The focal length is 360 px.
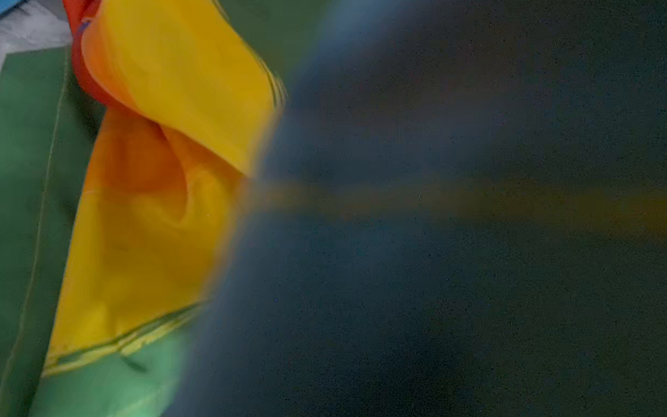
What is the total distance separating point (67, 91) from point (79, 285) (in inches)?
3.51

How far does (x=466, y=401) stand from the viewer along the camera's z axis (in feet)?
0.17

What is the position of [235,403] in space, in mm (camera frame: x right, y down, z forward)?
(-19, 34, 72)

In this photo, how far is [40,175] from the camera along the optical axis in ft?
0.50

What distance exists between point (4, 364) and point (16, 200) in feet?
0.19

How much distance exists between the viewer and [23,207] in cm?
14.8

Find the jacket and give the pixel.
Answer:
(164, 53)

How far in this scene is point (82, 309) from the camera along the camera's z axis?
137 millimetres

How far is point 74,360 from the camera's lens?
5.12 inches

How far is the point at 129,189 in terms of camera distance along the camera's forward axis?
6.36 inches

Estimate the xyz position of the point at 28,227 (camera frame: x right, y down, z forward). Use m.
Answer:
(-0.125, 0.007, 0.147)

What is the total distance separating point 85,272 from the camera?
14.2cm

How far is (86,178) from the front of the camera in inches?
6.09
